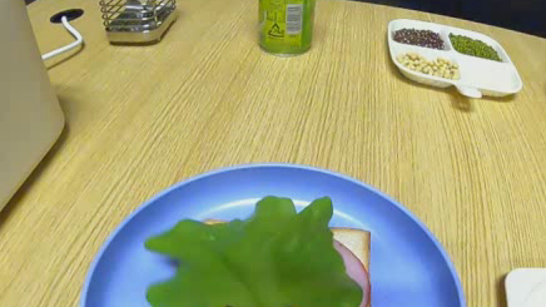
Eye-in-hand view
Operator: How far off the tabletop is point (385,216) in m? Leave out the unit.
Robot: 0.025
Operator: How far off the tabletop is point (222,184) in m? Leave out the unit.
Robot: 0.031
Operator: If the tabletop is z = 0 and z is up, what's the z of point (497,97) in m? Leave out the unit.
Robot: 0.000
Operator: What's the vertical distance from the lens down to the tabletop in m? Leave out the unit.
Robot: 0.230
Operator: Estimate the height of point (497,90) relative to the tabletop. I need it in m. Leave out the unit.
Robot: 0.016
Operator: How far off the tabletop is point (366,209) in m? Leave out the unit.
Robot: 0.022
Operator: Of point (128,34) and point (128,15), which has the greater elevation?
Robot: point (128,15)
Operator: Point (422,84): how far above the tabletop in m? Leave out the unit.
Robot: 0.000
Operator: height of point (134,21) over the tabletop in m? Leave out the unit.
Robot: 0.035
